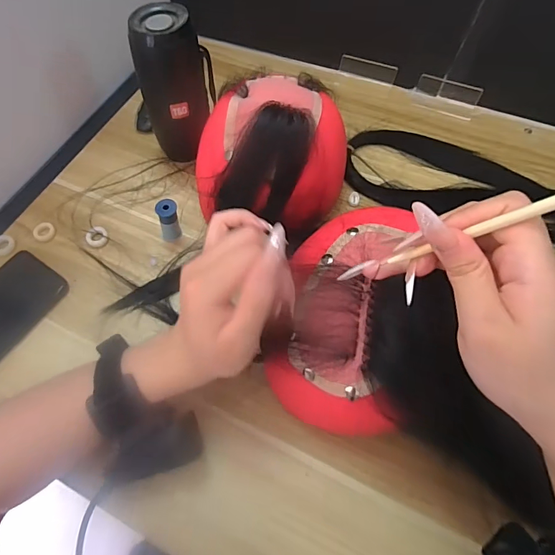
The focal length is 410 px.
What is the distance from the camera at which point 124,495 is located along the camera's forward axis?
1.122ft

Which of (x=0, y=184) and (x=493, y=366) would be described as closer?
(x=493, y=366)

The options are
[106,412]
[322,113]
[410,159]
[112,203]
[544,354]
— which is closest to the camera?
[544,354]

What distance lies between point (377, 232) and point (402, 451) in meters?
0.171

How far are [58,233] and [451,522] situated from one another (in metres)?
0.431

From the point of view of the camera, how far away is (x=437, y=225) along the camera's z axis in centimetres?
22.0

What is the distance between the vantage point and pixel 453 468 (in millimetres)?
346

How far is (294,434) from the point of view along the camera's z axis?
37.3cm

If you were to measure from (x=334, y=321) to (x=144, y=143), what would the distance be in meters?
0.354

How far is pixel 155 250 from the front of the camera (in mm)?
434

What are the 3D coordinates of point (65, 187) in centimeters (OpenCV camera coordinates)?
(-25.9, -11.0, 45.9)

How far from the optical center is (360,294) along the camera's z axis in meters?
0.301

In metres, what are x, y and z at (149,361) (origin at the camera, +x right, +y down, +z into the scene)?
(-0.093, 0.056, 0.297)

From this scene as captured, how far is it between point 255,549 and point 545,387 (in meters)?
0.244

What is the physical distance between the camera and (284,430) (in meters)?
0.373

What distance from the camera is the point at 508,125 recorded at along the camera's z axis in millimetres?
559

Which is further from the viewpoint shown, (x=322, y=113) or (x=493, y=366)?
(x=322, y=113)

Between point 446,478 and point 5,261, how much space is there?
1.453 feet

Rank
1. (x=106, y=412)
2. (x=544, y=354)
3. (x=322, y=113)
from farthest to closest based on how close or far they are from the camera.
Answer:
(x=322, y=113)
(x=106, y=412)
(x=544, y=354)

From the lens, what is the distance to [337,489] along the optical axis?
0.354 meters

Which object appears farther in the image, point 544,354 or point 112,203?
point 112,203

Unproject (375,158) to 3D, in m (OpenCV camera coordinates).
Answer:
(0.120, -0.153, 0.512)
